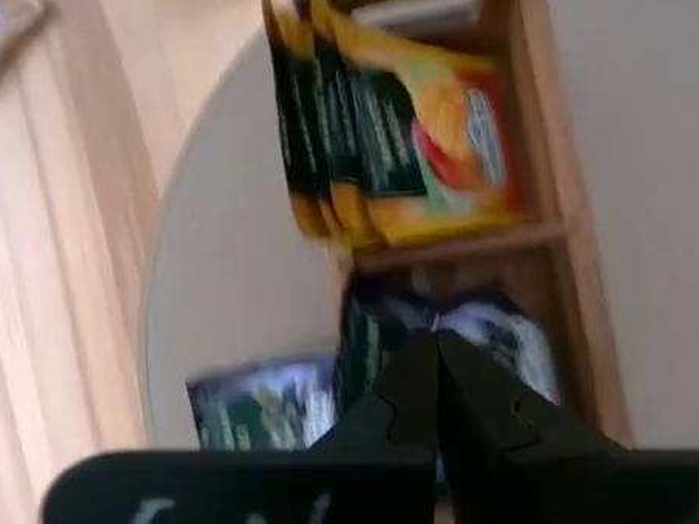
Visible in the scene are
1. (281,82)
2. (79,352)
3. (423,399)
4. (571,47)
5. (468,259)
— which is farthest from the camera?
(79,352)

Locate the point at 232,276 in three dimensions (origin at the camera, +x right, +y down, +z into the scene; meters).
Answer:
(-0.048, 0.006, 0.210)

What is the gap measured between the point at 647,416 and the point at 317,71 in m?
0.166

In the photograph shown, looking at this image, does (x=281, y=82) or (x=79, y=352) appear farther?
(x=79, y=352)

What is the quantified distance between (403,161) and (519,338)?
2.47 inches

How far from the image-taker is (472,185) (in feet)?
0.522

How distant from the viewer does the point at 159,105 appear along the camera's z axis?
0.730 ft

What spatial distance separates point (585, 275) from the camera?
0.452 feet

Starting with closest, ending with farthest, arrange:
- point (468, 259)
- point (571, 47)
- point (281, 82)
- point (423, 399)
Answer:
1. point (423, 399)
2. point (281, 82)
3. point (468, 259)
4. point (571, 47)

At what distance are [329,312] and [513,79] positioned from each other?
109 millimetres

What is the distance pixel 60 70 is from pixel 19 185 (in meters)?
0.055

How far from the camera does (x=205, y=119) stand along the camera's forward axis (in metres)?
0.218

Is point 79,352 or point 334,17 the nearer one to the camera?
point 334,17

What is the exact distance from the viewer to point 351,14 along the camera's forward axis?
0.151m

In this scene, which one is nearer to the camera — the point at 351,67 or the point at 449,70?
the point at 351,67

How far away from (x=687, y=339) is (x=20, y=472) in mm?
275

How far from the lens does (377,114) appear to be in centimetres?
14.4

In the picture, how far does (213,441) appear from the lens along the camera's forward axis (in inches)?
7.98

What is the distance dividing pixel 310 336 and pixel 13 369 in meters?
0.132

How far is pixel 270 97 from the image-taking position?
212 mm

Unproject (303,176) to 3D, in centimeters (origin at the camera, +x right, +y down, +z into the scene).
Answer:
(-1.1, -2.2, 12.7)

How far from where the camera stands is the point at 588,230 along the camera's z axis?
13.9 cm

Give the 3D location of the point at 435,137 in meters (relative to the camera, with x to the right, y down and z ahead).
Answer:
(0.027, -0.039, 0.155)
